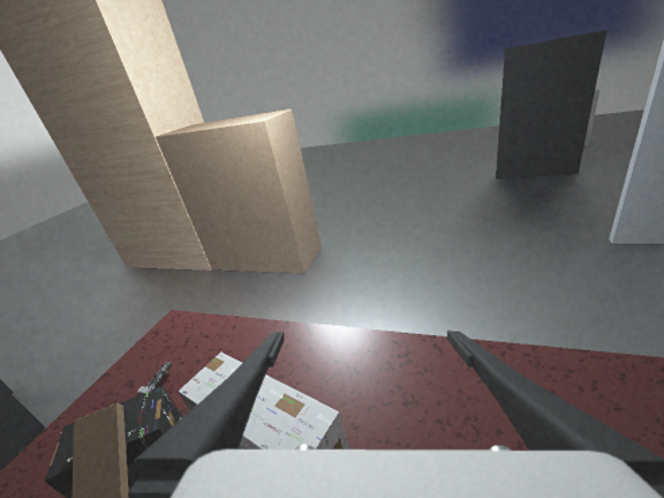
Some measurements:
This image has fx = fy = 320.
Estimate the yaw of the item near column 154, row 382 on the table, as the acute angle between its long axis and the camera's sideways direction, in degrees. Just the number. 77
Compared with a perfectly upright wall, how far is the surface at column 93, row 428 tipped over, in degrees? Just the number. 65
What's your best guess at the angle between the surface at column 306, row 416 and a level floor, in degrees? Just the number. 0
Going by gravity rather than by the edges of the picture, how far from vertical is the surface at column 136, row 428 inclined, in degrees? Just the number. 90
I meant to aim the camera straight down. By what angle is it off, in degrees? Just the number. 61
